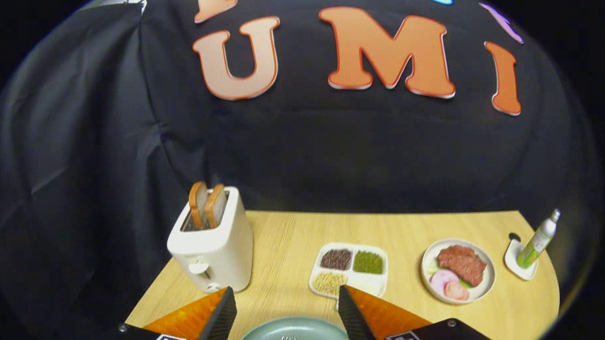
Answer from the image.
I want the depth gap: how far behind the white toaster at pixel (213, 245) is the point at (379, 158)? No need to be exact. 32 cm
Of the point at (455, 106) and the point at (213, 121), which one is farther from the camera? the point at (213, 121)
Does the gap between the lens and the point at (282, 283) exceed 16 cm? yep
